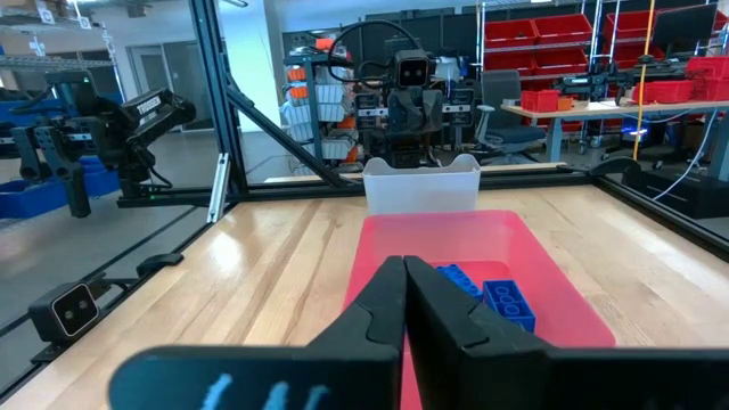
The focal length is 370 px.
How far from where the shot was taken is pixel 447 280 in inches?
3.38

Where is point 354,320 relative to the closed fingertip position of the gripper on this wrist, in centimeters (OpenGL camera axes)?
(-1.3, -0.2, 4.3)

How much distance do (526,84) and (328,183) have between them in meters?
3.54

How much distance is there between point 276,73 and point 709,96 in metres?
4.27

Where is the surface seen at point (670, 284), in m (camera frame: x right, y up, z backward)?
(0.323, -0.082, -0.388)

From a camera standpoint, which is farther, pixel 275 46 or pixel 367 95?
pixel 275 46

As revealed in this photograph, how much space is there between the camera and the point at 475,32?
4067 millimetres

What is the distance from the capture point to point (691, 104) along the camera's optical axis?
2.18m

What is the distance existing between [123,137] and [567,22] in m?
4.25

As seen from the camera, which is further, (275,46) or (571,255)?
(275,46)

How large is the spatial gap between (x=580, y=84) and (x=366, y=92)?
95.91 inches

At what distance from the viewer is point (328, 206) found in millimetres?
715

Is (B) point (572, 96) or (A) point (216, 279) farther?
(B) point (572, 96)

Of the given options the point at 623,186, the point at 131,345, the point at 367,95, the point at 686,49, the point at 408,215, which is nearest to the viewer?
the point at 131,345

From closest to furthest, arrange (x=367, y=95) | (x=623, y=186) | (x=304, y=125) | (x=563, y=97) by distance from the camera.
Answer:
(x=367, y=95), (x=623, y=186), (x=563, y=97), (x=304, y=125)

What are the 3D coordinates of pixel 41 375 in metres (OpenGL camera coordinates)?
(-0.292, -0.152, -0.330)

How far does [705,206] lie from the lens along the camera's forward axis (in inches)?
94.07

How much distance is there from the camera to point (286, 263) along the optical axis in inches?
19.72

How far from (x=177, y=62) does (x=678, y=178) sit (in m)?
5.08

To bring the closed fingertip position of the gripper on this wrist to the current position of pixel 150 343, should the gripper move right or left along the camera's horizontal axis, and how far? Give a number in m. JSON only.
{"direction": "left", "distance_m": 0.223}

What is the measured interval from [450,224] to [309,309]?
0.644 ft

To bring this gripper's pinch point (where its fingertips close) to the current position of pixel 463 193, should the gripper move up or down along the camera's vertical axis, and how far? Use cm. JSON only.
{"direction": "up", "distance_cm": 4.0}

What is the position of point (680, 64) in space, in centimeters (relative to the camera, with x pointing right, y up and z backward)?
(211.0, 95.6, -245.4)

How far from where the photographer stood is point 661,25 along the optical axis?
351.9cm

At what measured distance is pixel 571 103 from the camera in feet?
7.60

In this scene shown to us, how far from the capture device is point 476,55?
409.6cm

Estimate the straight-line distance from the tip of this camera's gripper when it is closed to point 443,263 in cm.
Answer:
37.2
